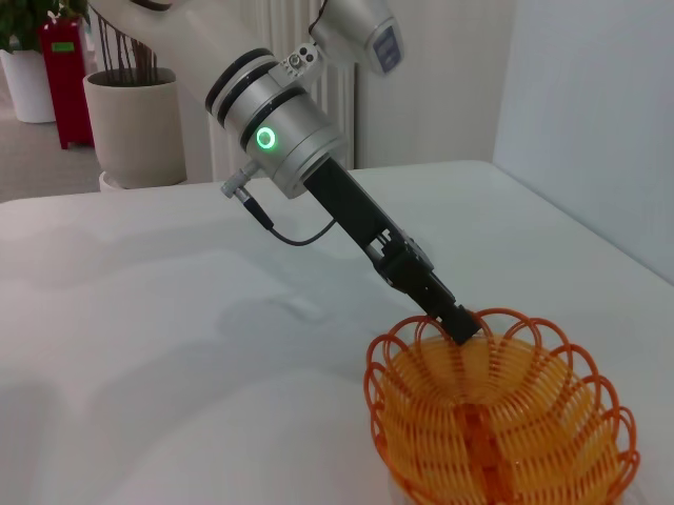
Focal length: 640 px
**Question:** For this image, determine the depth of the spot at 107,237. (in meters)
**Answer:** The camera is 0.625 meters from the spot at 107,237.

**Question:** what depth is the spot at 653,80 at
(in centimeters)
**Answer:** That's 56.0 centimeters.

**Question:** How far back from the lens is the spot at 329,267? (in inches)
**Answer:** Looks like 22.6 inches.

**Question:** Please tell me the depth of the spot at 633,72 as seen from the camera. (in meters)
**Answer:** Estimated at 0.582 meters.

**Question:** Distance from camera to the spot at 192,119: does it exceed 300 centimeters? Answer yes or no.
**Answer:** no

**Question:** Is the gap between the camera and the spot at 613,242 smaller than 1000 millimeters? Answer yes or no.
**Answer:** yes

